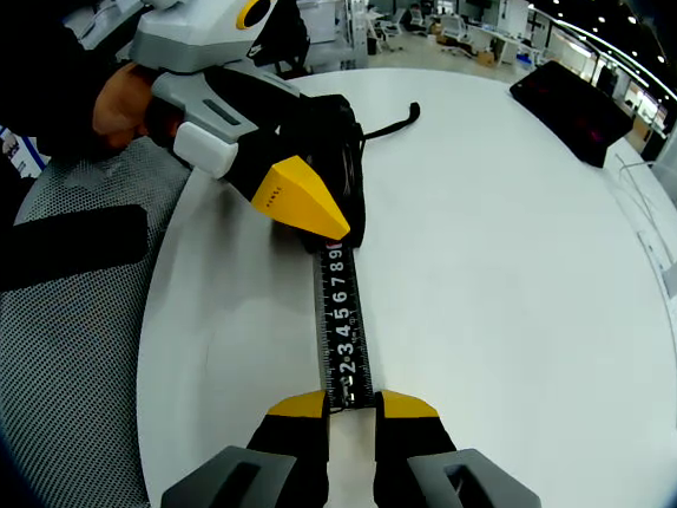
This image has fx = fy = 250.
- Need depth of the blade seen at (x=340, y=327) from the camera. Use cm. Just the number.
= 11.8
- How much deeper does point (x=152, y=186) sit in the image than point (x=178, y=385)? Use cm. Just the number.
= 9.5
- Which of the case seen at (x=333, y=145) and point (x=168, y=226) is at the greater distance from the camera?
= point (x=168, y=226)
